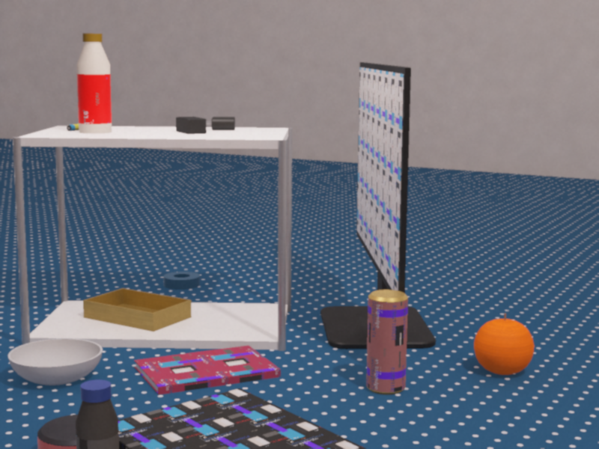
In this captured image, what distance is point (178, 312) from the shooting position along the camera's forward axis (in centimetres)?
156.9

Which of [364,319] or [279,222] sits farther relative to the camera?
[364,319]

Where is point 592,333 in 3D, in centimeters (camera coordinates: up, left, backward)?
(-17.9, -48.2, -157.1)

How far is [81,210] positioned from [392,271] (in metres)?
1.564

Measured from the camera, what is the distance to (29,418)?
1193mm

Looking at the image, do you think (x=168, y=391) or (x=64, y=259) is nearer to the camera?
(x=168, y=391)

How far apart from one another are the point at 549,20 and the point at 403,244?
2.427 meters

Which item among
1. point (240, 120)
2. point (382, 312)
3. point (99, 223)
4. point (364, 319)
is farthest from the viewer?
point (240, 120)

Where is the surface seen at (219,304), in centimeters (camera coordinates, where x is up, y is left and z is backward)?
(-14.2, 14.0, -168.0)

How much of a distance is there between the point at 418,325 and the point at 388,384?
30.8cm

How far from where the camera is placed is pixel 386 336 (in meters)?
1.266

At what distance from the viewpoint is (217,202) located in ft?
9.481

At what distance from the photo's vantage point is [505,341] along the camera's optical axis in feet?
4.365

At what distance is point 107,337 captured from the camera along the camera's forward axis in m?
1.484

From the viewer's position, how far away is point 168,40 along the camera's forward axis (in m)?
4.292

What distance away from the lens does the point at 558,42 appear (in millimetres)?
3461

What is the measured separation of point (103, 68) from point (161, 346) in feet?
1.451
